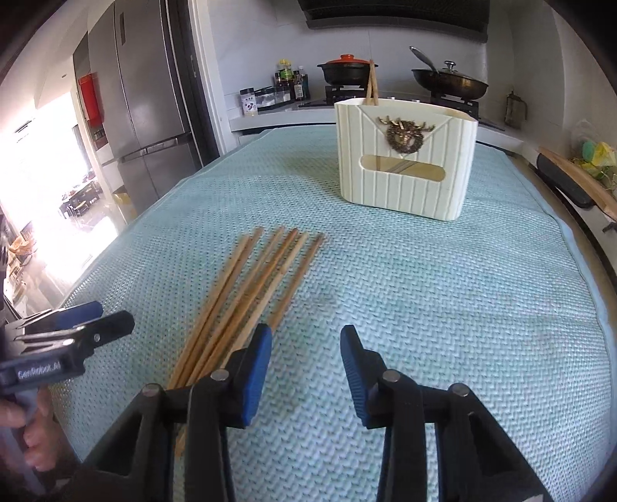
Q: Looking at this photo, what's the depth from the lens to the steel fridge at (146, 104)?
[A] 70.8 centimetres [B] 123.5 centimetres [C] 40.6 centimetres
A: A
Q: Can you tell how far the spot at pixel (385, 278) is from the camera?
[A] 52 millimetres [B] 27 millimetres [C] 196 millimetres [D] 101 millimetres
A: C
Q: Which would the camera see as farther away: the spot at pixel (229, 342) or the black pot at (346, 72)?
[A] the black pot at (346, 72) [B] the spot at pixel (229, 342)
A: A
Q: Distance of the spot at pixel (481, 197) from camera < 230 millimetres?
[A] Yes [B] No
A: B
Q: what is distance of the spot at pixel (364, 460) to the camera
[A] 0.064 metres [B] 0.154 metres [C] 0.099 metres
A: C
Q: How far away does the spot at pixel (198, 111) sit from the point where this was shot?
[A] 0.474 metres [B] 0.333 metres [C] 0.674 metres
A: C
